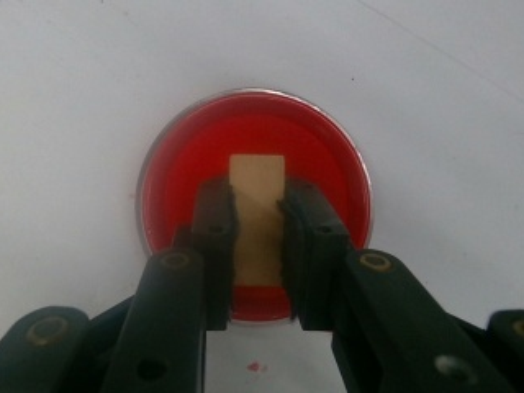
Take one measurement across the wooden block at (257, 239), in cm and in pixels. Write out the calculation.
Physical size ≈ 3.3 cm
Edges: (257, 156), (257, 285)
Size in the image = 285 - 156 = 129 px
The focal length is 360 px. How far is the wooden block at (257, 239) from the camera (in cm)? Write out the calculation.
Depth = focal length * physical size / size in the image = 360 * 3.3 / 129 = 9.2 cm
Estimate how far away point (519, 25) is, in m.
0.143
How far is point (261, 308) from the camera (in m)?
0.103
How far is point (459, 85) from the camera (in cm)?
14.0
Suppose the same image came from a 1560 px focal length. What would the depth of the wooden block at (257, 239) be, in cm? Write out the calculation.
Depth = focal length * physical size / size in the image = 1560 * 3.3 / 129 = 39.9 cm
